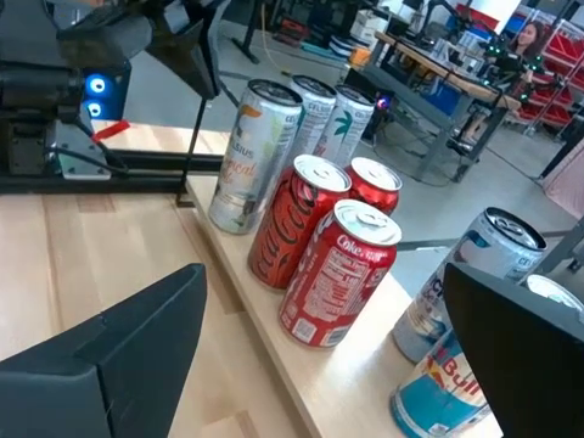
Prompt: Is the surface at (23, 245) farther from the camera than the surface at (49, 192), or is it the other way around?
Response: The surface at (49, 192) is the more distant one.

Prompt: Depth reading at the surface at (428, 318)?
Response: The camera is 35.5 cm from the surface at (428, 318).

Prompt: What's the 3D distance the surface at (428, 318) to the surface at (23, 245)?
Response: approx 38.6 cm

Prompt: For this image, is the camera closer to the surface at (532, 24) or not, when compared with the surface at (263, 291)?
Response: no

Prompt: Is the surface at (166, 365) less than 10 cm from the camera?
Response: yes

Prompt: How far apart, point to point, are the surface at (532, 24) and the surface at (166, 365)?
Response: 419.6 cm

Prompt: How far do you reckon the surface at (49, 192) is from the surface at (424, 201)?
Response: It comes to 279.6 cm.

Prompt: Has the surface at (424, 201) got more than 200 cm of space between it and the camera?
Response: yes

